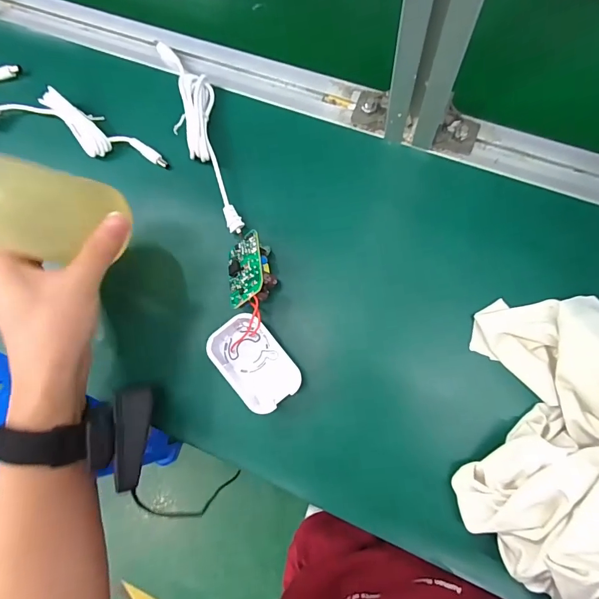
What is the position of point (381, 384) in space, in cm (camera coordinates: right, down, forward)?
(7.2, 7.5, 35.5)

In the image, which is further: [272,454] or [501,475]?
[272,454]

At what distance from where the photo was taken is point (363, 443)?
0.344 m

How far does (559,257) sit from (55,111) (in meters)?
0.463

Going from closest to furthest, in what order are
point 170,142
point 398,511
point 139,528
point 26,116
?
point 398,511, point 170,142, point 26,116, point 139,528

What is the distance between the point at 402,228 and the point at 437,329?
9.4cm

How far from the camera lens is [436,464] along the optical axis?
1.087ft

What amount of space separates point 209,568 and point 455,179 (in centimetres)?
118.3

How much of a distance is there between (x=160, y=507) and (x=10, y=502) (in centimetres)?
95.3

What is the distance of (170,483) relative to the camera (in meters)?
1.115

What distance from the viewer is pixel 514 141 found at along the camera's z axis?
333 millimetres

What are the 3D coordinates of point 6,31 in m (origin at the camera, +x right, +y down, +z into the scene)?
(-0.300, -0.274, 0.413)

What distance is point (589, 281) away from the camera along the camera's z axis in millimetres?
325

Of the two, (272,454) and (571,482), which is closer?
(571,482)

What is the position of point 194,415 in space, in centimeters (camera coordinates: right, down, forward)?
(-8.5, 9.4, 33.0)

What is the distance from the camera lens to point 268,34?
88.4 cm

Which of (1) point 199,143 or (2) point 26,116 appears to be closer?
(1) point 199,143

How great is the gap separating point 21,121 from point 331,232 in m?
0.331

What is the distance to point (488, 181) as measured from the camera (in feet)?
1.089

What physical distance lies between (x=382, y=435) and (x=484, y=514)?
94 millimetres

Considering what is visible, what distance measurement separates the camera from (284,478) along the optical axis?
0.322 metres

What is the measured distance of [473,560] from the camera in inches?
11.76

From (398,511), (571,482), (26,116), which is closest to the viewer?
(571,482)
